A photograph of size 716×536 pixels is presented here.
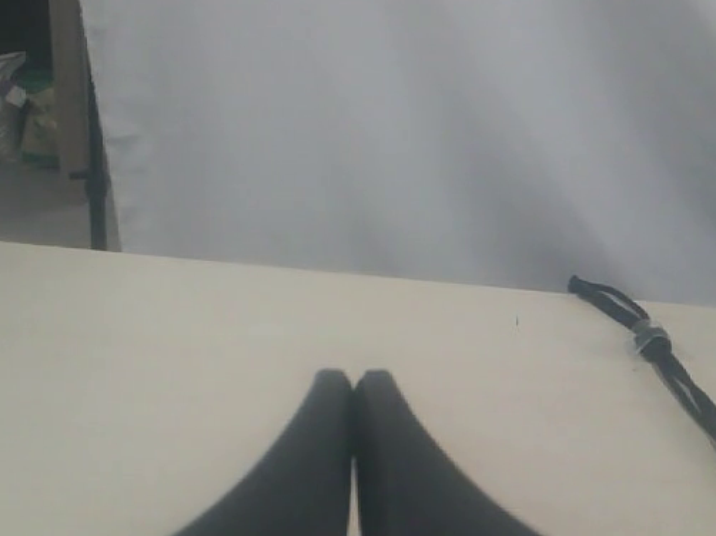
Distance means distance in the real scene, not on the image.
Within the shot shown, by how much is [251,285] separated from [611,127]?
1.637 feet

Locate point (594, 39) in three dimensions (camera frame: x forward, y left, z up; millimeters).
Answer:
(840, -283, 275)

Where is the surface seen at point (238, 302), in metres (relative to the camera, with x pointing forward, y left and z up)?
(0.652, 0.110, -0.032)

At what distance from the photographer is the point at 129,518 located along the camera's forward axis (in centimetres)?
39.6

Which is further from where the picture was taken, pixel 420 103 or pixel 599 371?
pixel 420 103

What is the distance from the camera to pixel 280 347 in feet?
1.916

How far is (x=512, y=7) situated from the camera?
32.95 inches

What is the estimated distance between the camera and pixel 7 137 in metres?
3.261

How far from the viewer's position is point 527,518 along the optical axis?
0.429 metres

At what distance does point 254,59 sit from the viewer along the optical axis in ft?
2.945

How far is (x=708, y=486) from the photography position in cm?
47.4

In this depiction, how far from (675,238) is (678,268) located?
0.144 ft

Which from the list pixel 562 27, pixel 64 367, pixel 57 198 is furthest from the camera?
pixel 57 198

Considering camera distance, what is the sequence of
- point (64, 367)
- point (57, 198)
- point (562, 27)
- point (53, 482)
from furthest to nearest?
point (57, 198) > point (562, 27) > point (64, 367) > point (53, 482)

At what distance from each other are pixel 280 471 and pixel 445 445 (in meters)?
0.420

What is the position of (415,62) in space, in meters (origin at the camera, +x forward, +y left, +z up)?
(0.870, -0.072, 0.257)

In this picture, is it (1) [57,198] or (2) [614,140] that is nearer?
(2) [614,140]

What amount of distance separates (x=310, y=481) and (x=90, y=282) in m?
0.623

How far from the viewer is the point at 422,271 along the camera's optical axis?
980mm

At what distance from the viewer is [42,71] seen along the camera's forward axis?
322.7cm

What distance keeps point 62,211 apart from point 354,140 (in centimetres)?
236.0

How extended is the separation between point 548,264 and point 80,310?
0.606 meters
